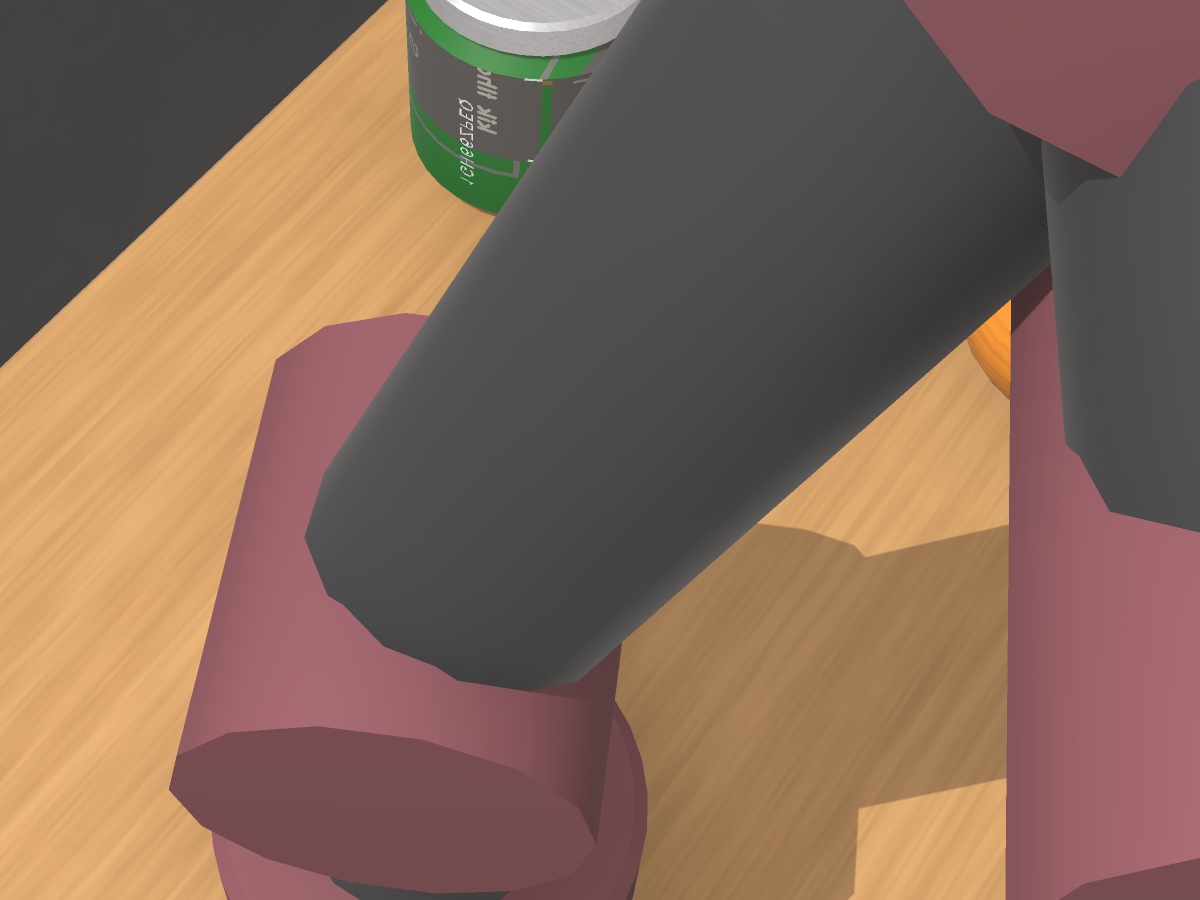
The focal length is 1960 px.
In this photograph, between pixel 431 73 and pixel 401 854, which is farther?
pixel 431 73

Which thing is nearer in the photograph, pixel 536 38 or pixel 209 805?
pixel 209 805

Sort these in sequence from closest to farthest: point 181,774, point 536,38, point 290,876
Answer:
point 181,774, point 290,876, point 536,38

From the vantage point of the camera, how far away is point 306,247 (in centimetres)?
68.8

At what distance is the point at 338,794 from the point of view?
0.415 meters

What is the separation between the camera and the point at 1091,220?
22.9 centimetres

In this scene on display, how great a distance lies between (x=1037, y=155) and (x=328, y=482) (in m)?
0.205

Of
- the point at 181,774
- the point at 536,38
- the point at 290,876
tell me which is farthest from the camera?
the point at 536,38

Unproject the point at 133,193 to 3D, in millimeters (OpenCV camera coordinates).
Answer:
(-264, -145, 1108)

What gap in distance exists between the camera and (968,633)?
62.3cm

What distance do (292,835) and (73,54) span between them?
65.2 cm

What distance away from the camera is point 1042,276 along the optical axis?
28.2cm

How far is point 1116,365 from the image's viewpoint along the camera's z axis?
235 millimetres

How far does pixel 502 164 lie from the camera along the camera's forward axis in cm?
67.0

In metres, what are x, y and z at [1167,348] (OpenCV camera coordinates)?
(0.066, -0.012, 0.226)

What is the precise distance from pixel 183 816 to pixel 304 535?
0.196m

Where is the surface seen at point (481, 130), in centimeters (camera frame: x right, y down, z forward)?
(-4.0, -10.8, 65.8)

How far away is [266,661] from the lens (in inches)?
15.72

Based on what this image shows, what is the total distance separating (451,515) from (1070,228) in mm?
150

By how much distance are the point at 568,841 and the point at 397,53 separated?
0.399 meters

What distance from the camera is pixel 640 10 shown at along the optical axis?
0.289 metres
